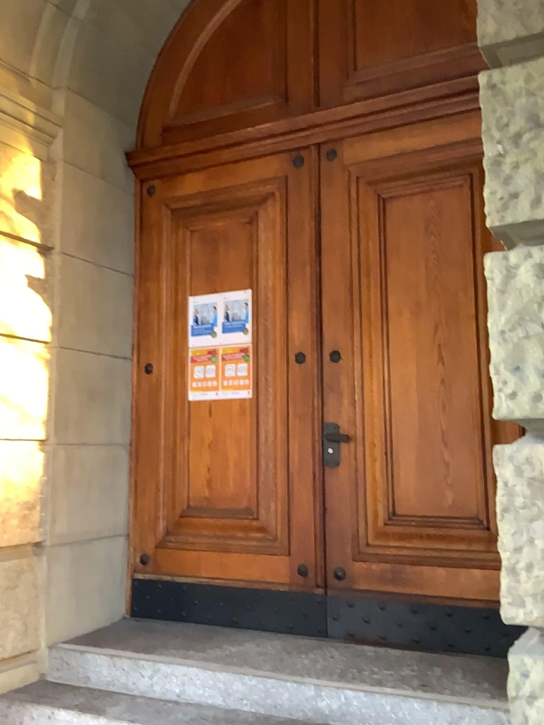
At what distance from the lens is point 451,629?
3.64m

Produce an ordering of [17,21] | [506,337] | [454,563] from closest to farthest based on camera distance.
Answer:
1. [506,337]
2. [454,563]
3. [17,21]

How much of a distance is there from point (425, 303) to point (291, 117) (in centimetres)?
132

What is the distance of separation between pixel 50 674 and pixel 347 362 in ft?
6.84

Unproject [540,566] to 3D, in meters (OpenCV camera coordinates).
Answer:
(0.66, 0.50, 1.96)

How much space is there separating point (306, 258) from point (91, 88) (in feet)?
5.36

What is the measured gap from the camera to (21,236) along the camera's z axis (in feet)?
13.0

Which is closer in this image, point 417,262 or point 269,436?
point 417,262

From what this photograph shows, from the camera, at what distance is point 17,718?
11.4 feet

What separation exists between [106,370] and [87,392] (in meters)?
0.22

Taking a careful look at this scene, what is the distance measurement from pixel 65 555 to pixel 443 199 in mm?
2639

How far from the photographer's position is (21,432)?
12.7ft

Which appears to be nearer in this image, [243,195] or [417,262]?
[417,262]

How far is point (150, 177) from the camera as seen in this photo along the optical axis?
4.74 metres

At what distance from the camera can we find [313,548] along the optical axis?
4056 millimetres

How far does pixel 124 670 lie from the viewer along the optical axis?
3.63 meters

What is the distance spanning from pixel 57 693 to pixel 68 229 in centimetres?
232

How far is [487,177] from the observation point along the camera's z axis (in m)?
2.12

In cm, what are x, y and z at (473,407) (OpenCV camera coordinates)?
(94, 21, 370)

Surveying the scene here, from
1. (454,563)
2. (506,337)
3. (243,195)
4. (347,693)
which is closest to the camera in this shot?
(506,337)

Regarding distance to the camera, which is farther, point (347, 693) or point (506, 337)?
point (347, 693)

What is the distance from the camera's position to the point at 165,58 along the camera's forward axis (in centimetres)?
480

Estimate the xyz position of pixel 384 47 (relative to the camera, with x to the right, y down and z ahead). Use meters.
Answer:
(0.60, -1.67, 4.13)
